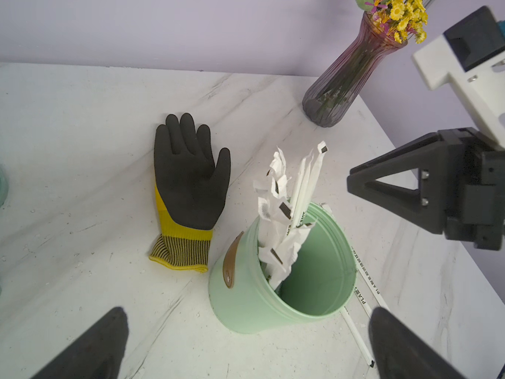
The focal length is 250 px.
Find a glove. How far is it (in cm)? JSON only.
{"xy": [192, 182], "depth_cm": 37.4}
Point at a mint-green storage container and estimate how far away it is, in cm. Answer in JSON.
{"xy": [318, 287], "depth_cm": 27.0}
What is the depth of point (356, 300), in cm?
40.7
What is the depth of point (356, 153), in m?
0.61
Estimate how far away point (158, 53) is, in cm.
48.1
